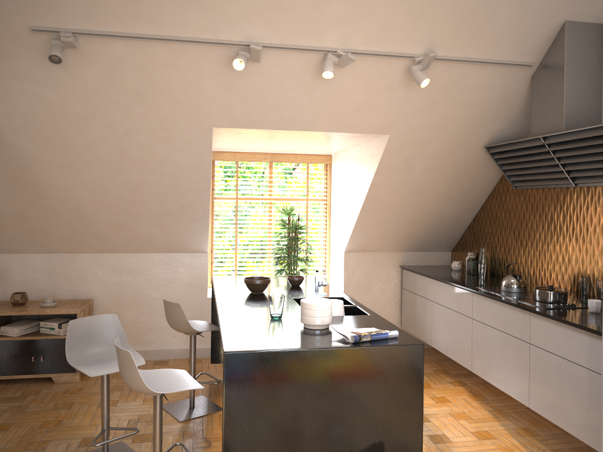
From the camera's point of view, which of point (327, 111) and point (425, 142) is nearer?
point (327, 111)

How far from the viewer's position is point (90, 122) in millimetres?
3891

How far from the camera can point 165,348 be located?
209 inches

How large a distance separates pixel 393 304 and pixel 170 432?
2923 millimetres

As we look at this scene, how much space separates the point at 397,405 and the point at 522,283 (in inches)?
77.9

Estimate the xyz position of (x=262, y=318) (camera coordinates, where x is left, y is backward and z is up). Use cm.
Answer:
(23, -313, -69)

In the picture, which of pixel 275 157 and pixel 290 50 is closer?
pixel 290 50

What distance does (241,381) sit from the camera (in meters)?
2.44

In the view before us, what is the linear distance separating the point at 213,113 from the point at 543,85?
97.6 inches

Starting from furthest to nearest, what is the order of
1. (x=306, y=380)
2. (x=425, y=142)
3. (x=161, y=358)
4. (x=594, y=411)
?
(x=161, y=358), (x=425, y=142), (x=594, y=411), (x=306, y=380)

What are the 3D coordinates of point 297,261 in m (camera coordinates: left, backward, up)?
(0.04, -5.91, -0.65)

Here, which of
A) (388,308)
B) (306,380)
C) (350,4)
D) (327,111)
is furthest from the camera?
(388,308)

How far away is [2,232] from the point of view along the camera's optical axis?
4771 mm

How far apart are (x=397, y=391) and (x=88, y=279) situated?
3659mm

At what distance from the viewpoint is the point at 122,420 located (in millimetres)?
3824

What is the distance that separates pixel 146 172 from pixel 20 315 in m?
2.03

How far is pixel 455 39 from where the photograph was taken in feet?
12.1

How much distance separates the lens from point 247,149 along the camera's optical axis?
580 centimetres

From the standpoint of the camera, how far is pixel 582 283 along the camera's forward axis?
370cm

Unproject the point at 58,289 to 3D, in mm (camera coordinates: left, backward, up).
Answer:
(2389, -5118, -844)

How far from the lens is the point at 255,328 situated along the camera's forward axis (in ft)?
9.46

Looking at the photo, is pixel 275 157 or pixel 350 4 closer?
pixel 350 4

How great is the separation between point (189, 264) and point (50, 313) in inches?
53.4
